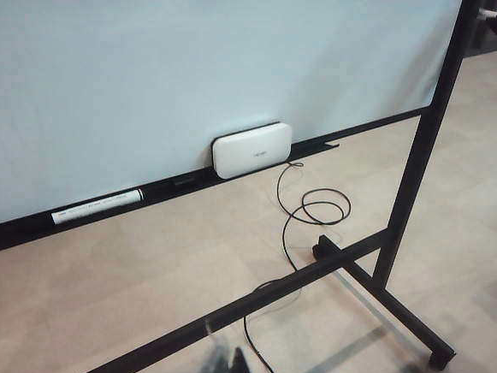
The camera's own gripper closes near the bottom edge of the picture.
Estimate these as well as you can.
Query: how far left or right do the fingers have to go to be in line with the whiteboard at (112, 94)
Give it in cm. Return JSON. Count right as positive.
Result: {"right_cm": -16.9}
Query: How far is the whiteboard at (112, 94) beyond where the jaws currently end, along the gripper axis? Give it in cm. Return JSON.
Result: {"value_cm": 38.5}
